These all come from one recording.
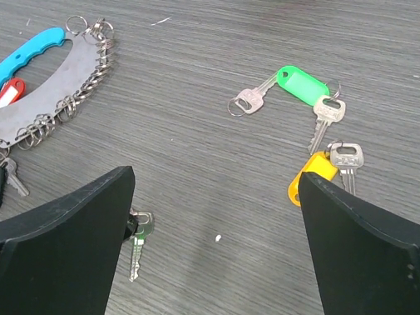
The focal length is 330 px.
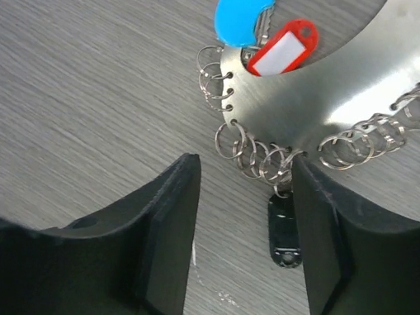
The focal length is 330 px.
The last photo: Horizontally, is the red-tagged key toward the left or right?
right

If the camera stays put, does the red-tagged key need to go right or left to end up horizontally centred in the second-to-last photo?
right

